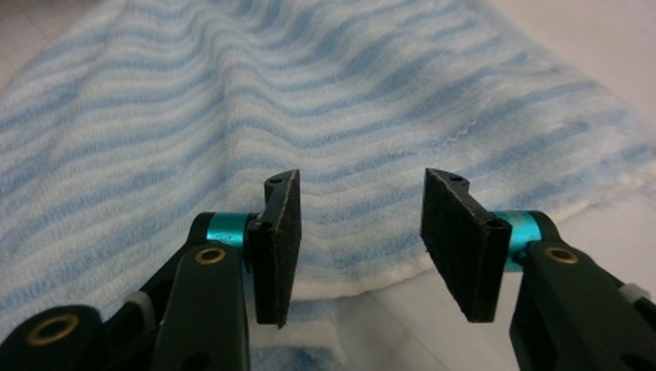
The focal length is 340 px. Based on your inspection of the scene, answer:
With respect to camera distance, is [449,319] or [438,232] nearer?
[438,232]

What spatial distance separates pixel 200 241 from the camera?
7.5 centimetres

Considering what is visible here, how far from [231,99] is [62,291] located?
100 millimetres

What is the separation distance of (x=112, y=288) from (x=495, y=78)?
180mm

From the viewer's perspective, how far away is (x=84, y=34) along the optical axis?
0.192m

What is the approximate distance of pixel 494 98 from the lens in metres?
0.157

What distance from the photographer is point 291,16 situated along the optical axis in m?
0.195

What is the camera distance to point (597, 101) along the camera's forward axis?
0.519ft

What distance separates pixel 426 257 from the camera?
109mm

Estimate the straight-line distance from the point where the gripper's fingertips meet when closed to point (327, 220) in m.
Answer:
0.014

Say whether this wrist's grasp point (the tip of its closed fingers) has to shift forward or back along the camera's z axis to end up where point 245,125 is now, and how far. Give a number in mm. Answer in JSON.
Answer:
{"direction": "forward", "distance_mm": 35}

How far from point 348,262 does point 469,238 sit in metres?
0.057

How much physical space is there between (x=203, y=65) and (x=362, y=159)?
0.103 m

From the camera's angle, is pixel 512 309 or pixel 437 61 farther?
pixel 437 61

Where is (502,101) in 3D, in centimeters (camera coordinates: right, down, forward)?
(8.2, -4.0, 15.6)

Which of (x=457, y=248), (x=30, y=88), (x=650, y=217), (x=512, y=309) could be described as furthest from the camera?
(x=30, y=88)

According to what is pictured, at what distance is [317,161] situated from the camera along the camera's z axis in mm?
147

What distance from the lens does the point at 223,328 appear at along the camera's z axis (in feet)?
0.163

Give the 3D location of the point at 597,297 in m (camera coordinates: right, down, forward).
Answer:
(0.046, 0.019, 0.056)

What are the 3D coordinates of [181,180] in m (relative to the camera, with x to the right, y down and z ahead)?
(-0.060, -0.003, 0.139)

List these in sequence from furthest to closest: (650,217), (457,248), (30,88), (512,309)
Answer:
(30,88) → (650,217) → (512,309) → (457,248)

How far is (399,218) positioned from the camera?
12.6 centimetres

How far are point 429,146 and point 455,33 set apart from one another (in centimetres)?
7.9

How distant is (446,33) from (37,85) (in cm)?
21.8

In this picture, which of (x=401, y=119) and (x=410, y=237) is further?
(x=401, y=119)

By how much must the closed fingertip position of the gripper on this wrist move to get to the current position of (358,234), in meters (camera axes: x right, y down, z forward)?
(0.003, 0.010, 0.018)

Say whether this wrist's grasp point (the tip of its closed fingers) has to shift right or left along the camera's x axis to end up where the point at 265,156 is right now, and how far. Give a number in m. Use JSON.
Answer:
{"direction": "left", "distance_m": 0.034}
